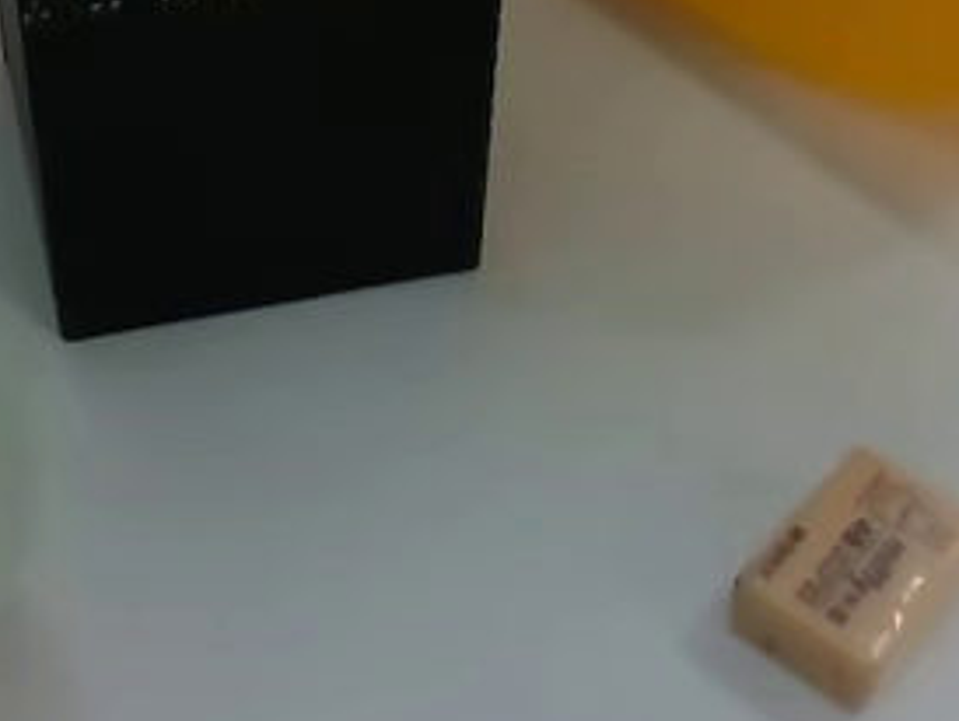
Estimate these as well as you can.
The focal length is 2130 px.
Question: how long is the eraser at <852, 586> actually, not in the image
Report lengths in cm.
Answer: 3.4 centimetres.

Question: From the camera, how far is the eraser at <852, 586> (cm)?
Answer: 29.6 centimetres.

